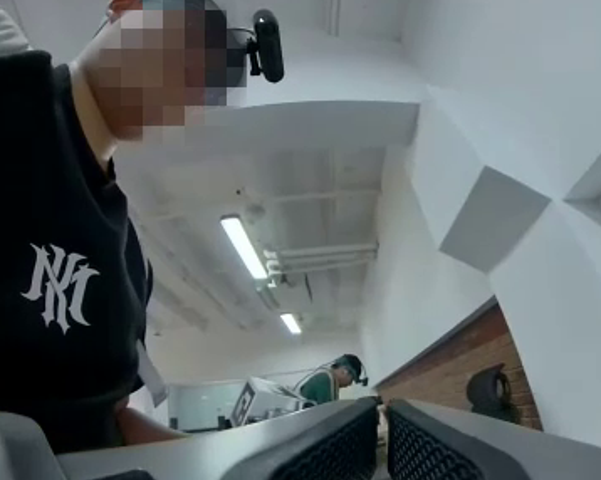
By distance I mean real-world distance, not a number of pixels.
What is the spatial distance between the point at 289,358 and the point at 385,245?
3.097 metres

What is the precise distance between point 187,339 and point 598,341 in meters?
5.314

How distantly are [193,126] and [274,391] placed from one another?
1012 mm

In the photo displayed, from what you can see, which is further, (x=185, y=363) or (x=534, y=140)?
(x=185, y=363)

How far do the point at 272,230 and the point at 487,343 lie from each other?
2275mm

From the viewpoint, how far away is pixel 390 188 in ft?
6.458

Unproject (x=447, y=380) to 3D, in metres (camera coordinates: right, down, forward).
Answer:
(0.957, 0.966, 1.371)

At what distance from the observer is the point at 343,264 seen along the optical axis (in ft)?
9.135

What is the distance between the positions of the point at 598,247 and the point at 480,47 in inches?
29.77

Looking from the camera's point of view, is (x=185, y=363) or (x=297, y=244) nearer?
(x=297, y=244)

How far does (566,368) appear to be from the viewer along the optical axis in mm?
340

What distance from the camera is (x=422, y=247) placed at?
141.1cm

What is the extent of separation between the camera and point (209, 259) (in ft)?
10.316

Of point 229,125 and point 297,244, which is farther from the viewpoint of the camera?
point 297,244

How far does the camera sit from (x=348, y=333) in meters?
4.521

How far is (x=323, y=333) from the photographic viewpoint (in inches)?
180.24

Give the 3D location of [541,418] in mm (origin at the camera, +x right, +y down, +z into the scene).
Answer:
(642, 506, 391)

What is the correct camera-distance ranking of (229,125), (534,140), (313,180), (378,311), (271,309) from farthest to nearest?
(271,309)
(378,311)
(313,180)
(229,125)
(534,140)

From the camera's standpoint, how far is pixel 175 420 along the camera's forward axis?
3.728 meters

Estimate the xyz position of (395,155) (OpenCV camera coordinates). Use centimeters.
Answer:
(66.6, -64.6, 176.8)

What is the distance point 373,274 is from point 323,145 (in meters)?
2.105

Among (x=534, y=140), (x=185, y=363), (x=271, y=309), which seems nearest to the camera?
(x=534, y=140)

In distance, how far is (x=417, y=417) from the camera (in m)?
0.075
